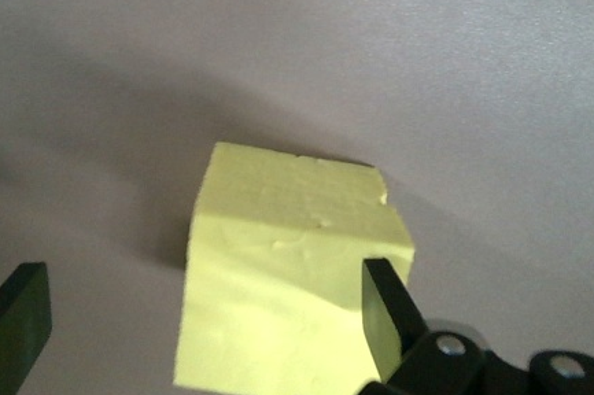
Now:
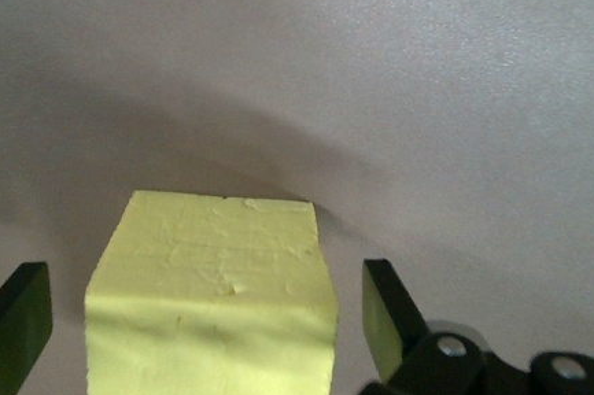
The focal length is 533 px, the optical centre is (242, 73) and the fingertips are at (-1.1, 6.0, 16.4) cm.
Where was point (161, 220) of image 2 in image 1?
[246, 166]
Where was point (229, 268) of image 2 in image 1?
[313, 208]
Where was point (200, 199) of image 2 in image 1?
[277, 154]
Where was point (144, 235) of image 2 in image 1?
[234, 175]
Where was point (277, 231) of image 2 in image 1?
[350, 185]
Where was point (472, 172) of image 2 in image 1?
[520, 142]
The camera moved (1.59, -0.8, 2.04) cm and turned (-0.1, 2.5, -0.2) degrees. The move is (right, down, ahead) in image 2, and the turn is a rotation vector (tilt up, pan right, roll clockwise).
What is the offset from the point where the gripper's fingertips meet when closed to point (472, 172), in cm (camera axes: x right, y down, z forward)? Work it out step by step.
Same point in image 1: (520, 142)
Lens distortion: small
With the camera's turn undone = (520, 142) rotated by (0.1, -2.5, 0.2) degrees = (491, 141)
Parallax in y = 141 - 172 = -31 px
Pixels from centre = 141 - 73 = 68 px
Depth = (focal length × move down - pixels from centre × move ahead) / parallax = (533 × (-0.8) - 68 × 2.04) / (-31) = (-426.4 - 138.72) / (-31) = -565.12 / (-31) = 18.2 cm
Right of the camera = (x - centre x) × depth / focal length = (472 - 242) × 18.2 / 533 = 7.9 cm
Down from the camera = (y - centre y) × depth / focal length = (172 - 73) × 18.2 / 533 = 3.4 cm
Offset = (right, down, depth) - fingertips = (7.9, 3.4, 18.2) - (-1.1, 6.0, 16.4) = (9.0, -2.6, 1.8) cm
If I closed now, would that point be between the fingertips? no
